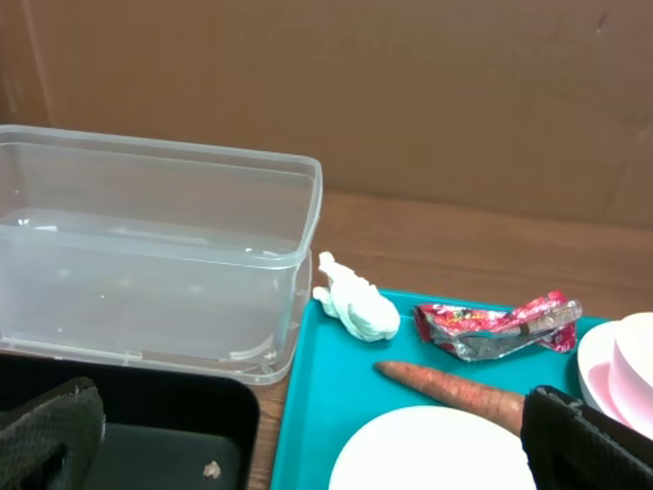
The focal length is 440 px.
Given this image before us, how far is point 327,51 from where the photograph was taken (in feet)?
1.754

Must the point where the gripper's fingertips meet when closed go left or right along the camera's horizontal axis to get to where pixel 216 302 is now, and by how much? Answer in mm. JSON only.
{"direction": "left", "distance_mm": 69}

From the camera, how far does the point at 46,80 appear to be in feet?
1.898

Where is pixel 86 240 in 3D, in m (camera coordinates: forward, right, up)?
(0.268, -0.149, 0.003)

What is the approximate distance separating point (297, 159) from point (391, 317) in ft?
0.538

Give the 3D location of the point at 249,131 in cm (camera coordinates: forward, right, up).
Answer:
(59.0, -10.3, 15.2)

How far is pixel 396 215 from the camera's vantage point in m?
0.562

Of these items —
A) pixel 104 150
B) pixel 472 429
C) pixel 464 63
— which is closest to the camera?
pixel 472 429

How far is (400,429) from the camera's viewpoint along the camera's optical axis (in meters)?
0.235

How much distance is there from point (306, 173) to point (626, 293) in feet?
1.153

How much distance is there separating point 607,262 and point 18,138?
0.646 meters

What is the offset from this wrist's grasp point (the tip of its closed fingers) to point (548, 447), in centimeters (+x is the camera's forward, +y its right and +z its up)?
(-0.8, 4.7, -0.6)

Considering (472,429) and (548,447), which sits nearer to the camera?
(548,447)

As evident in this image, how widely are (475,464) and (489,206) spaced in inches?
17.46

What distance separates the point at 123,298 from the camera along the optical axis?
0.296 meters

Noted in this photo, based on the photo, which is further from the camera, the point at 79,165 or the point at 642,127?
the point at 642,127

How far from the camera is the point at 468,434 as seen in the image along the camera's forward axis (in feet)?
0.776

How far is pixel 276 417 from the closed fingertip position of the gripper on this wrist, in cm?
20.8

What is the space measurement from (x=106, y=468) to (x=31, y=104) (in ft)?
1.830

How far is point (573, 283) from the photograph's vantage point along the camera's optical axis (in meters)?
0.465

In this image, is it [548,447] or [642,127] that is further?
[642,127]

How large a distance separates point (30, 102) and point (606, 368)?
28.78 inches

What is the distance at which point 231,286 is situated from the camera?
0.912ft

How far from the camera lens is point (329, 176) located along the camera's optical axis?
0.613 metres

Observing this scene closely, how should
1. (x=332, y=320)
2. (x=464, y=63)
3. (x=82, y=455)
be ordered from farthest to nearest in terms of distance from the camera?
(x=464, y=63) → (x=332, y=320) → (x=82, y=455)

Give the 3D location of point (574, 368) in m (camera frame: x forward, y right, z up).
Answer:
(0.352, 0.196, -0.097)

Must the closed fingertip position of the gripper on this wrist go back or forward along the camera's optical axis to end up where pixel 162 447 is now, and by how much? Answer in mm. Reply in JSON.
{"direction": "forward", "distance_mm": 161}
